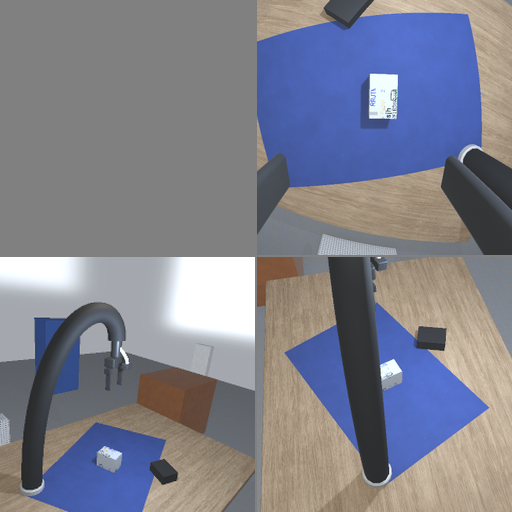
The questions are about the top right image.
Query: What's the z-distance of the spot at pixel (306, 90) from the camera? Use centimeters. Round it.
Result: Roughly 43 centimeters from the viewpoint.
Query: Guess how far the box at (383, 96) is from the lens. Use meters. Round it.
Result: Roughly 0.39 meters.
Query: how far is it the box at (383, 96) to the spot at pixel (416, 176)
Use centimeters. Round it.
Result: About 27 centimeters, straight-line.
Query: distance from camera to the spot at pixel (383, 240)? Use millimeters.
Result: 1430 millimeters from the camera.
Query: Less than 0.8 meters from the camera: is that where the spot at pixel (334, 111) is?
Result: yes
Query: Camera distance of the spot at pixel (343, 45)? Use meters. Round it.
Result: That's 0.42 meters.
